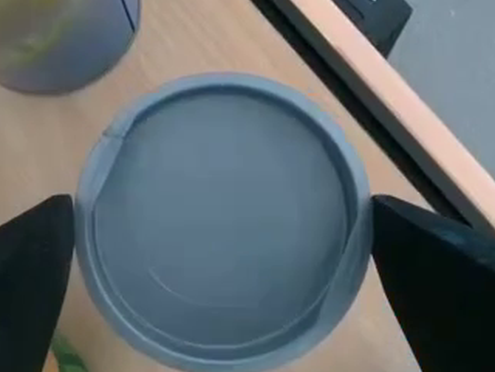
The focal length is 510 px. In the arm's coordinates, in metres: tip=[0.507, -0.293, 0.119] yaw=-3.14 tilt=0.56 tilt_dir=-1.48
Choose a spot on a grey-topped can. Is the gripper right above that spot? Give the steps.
Grey-topped can: at (221, 217)
Spot straight below the gripper: (229, 212)
Offset right in the picture ≈ -0.002 m
Offset up in the picture ≈ -0.001 m
Picture right, in the arm's axes = (cos(yaw), sin(yaw)) = (cos(-3.14), sin(-3.14)) = (-1.000, -0.002)
Picture up, in the arm's axes = (-sin(yaw), cos(yaw)) = (0.002, -1.000)
Move = offset right × picture right + offset up × picture up = -0.002 × (-1.000, -0.002) + (-0.001) × (0.002, -1.000) = (0.002, 0.001) m
Target = tip + move = (0.507, -0.293) + (0.002, 0.001) = (0.509, -0.292) m
Distance to move = √(0.002² + 0.001²) = 0.002 m
Lined up (within 0.02 m)? 0.002 < 0.02, so yes
